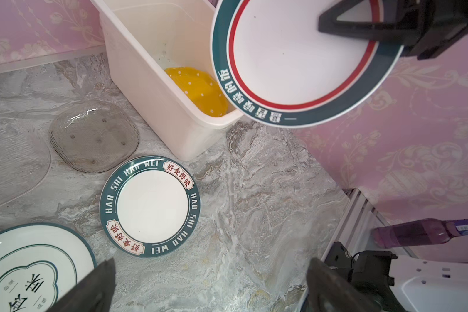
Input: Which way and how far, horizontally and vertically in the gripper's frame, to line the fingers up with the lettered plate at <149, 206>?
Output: left 11.7 cm / down 16.2 cm
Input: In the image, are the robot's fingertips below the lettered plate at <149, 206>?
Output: yes
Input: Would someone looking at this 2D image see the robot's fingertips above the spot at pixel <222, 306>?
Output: yes
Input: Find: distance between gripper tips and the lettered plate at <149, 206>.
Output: roughly 30.9 cm
